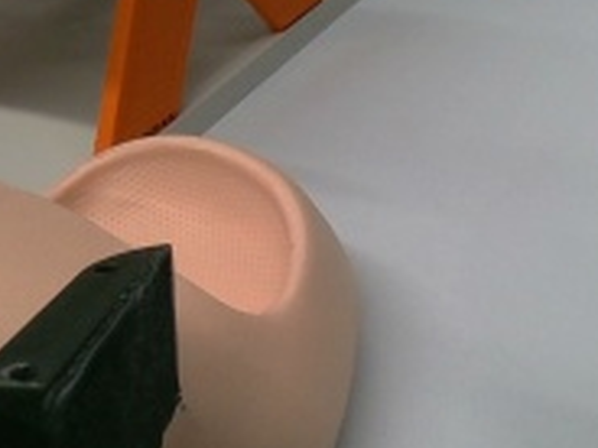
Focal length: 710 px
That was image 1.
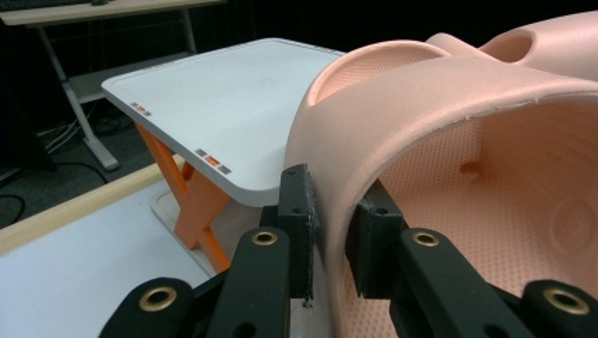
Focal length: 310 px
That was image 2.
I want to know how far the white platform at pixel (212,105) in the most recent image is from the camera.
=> 25.6 centimetres
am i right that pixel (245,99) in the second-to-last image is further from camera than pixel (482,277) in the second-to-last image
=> Yes
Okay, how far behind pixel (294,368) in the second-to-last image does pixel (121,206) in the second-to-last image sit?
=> 6.0 centimetres
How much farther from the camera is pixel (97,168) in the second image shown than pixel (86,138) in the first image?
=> 135.9 centimetres
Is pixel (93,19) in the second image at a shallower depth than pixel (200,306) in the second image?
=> No
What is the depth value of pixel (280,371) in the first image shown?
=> 13.2 centimetres
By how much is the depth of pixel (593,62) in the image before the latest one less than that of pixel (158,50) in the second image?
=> 168.2 centimetres
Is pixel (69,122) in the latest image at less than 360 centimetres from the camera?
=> Yes
